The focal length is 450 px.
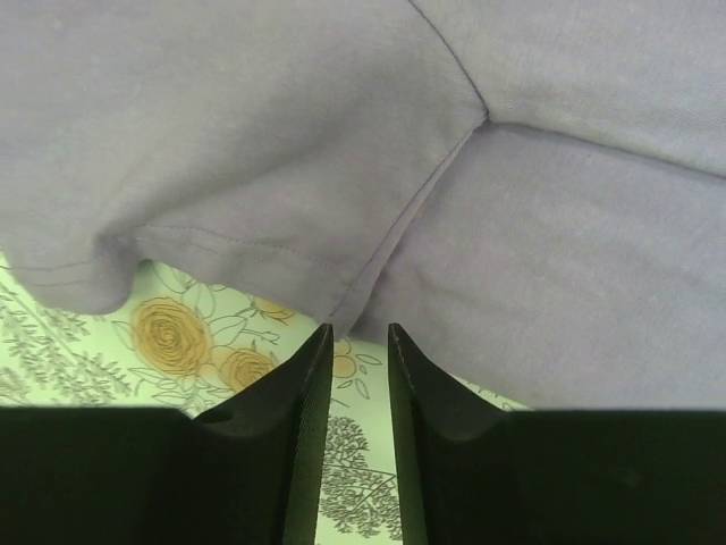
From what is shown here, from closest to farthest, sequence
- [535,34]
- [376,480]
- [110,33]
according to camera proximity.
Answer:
[535,34], [110,33], [376,480]

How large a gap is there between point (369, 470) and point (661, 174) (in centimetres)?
16.7

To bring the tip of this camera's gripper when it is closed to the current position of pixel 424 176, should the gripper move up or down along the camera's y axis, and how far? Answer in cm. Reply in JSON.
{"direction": "up", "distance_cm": 5.2}

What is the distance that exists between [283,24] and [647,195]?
131 mm

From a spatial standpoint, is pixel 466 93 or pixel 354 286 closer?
pixel 466 93

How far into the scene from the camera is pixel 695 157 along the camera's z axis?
0.456 ft

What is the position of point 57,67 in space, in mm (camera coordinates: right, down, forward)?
(-113, -77, 163)

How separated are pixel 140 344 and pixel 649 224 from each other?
0.702 feet

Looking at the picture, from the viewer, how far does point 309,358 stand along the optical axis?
0.367 feet

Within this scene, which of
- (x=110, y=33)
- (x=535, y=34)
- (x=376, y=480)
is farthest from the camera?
(x=376, y=480)

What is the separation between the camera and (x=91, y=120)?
0.551ft

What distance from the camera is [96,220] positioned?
0.501 ft

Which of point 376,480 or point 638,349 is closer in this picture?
point 638,349

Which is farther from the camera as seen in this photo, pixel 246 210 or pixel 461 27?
pixel 246 210

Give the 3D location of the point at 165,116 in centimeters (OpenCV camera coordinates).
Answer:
(-7.0, -5.7, 15.5)

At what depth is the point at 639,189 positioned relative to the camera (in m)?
0.146

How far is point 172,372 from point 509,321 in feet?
0.500

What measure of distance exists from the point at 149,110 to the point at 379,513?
0.200 meters

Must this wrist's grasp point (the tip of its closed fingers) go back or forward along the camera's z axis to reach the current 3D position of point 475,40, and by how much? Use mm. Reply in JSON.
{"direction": "back", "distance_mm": 18}

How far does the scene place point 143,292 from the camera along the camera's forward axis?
0.196 metres

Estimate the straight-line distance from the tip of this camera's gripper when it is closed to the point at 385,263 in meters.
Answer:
0.033

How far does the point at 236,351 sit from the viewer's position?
197 mm

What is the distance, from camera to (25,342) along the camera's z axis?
21.8 centimetres

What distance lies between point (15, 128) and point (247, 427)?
0.183 metres

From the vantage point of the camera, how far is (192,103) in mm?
149

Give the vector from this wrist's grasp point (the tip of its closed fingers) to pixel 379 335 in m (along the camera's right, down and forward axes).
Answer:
(0.008, 0.004, 0.031)

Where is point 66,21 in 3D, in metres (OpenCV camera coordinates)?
(-0.105, -0.091, 0.156)
